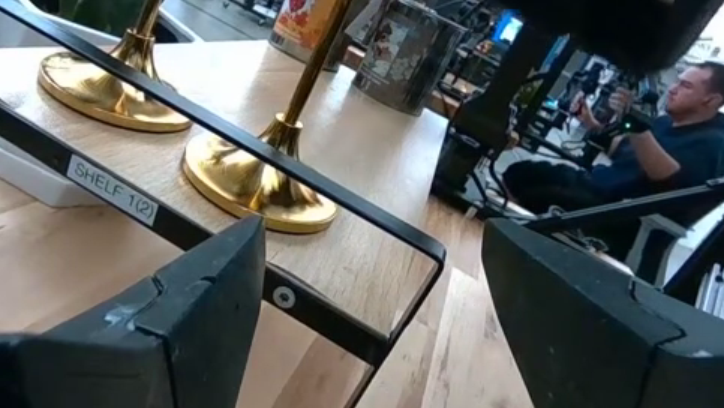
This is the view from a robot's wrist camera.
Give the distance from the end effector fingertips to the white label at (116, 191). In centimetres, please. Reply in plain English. The gap from the gripper tips to the white label at (116, 191) is around 10.2 centimetres.
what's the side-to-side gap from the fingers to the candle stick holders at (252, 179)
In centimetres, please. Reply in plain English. The lateral offset of the candle stick holders at (252, 179) from the gripper fingertips is 4.1 centimetres left.
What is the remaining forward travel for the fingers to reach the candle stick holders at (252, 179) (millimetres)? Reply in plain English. In the gripper's forward direction, the gap from the tips to the candle stick holders at (252, 179) measures 75 millimetres.
